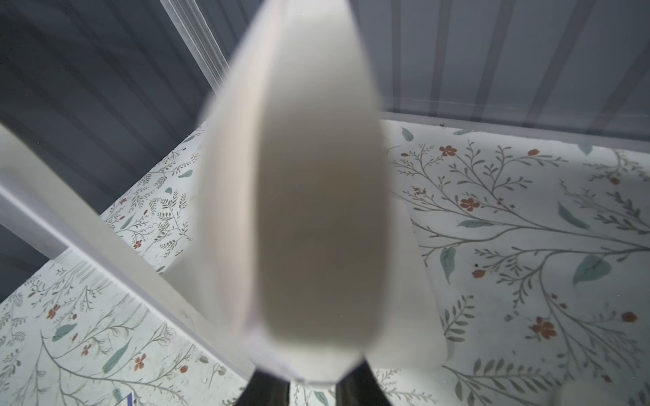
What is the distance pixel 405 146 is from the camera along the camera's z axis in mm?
299

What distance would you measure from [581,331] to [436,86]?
28.5cm

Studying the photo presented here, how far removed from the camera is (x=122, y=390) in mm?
220

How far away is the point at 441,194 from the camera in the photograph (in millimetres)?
245

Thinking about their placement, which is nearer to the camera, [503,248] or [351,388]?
[351,388]

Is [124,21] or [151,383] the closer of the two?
[151,383]

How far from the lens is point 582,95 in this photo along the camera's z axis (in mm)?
245

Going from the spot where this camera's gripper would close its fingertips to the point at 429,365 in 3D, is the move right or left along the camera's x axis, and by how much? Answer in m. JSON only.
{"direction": "right", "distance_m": 0.083}

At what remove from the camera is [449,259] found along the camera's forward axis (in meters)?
0.205

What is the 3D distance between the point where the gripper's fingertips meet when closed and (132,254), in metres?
0.086

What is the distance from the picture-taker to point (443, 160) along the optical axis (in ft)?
0.885

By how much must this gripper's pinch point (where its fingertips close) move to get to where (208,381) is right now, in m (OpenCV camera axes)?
(-0.096, 0.101, 0.108)

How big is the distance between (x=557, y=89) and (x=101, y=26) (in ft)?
2.167

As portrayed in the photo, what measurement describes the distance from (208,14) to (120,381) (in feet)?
1.857

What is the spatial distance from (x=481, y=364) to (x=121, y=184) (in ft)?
2.000

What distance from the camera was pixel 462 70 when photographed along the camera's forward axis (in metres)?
0.291

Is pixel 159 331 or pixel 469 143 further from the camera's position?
pixel 469 143

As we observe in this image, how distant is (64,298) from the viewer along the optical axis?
1.038 ft

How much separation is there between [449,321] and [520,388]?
0.049 metres

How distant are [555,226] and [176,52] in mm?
647

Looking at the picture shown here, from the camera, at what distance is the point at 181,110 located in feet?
1.676

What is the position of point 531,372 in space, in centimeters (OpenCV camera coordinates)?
(14.3, 10.7, 15.1)

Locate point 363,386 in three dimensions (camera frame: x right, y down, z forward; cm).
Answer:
(1.3, 4.7, 6.1)

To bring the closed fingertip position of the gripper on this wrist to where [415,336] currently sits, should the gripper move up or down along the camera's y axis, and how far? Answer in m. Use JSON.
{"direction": "down", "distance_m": 0.049}

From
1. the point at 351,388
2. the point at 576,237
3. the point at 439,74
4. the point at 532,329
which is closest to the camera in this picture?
the point at 351,388

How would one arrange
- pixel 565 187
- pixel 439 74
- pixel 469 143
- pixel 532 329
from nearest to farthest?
pixel 532 329
pixel 565 187
pixel 469 143
pixel 439 74

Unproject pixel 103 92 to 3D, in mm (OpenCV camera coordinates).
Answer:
(-378, -178, 406)
